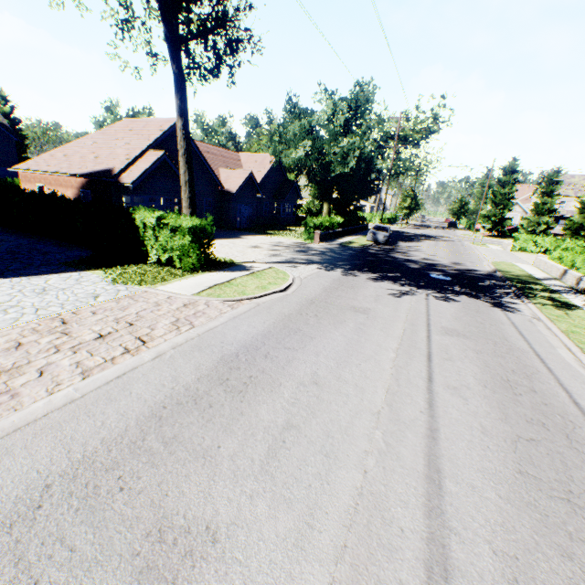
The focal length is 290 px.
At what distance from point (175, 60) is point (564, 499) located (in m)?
15.0

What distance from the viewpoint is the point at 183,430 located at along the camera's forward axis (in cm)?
424

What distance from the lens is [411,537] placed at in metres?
3.16

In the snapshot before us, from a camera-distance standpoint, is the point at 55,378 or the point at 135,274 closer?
the point at 55,378

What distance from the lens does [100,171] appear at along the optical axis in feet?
59.1

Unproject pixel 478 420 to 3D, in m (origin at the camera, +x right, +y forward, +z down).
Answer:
(3.22, 5.07, 2.21)

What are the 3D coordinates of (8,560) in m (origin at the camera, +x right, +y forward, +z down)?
(-2.57, 2.65, 2.43)

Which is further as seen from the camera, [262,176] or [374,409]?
[262,176]

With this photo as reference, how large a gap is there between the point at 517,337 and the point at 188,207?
1283cm

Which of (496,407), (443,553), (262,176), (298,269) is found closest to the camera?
(443,553)

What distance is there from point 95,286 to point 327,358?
801 centimetres

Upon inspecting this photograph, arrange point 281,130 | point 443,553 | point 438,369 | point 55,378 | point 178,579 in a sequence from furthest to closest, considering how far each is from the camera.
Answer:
point 281,130 → point 438,369 → point 55,378 → point 443,553 → point 178,579

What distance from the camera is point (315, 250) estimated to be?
19.9 m

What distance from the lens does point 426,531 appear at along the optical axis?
127 inches

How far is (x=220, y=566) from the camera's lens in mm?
2764

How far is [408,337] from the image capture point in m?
8.03

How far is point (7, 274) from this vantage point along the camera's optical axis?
985 centimetres

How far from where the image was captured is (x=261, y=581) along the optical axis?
2684 millimetres

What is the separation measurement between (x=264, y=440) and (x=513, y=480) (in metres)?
3.43

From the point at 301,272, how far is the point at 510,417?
32.2ft

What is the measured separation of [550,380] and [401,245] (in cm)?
2268

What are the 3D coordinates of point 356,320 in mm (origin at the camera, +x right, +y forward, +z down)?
(1931, 8891, 847)

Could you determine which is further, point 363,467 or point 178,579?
point 363,467
